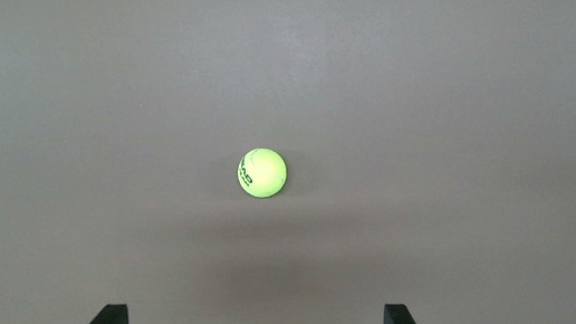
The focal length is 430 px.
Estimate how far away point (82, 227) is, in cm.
64.0
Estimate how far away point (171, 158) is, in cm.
62.8
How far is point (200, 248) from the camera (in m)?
0.64
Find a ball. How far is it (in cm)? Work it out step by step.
Location: (260, 173)
Edges: (237, 173), (287, 173)
Span in pixels = 287 - 237 = 50 px
Physical span: about 6.7 cm
Depth = focal length * physical span / span in pixels = 430 * 6.7 / 50 = 57.6 cm
